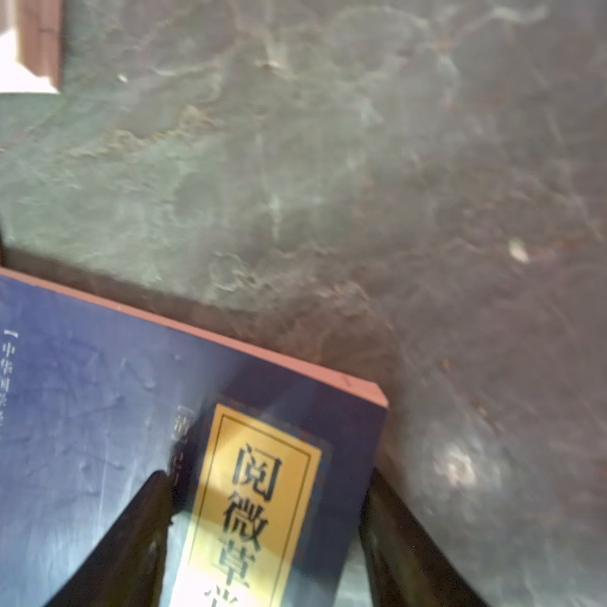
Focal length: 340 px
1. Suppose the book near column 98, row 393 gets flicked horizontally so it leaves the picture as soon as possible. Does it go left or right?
left
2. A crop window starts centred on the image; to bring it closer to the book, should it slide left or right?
left
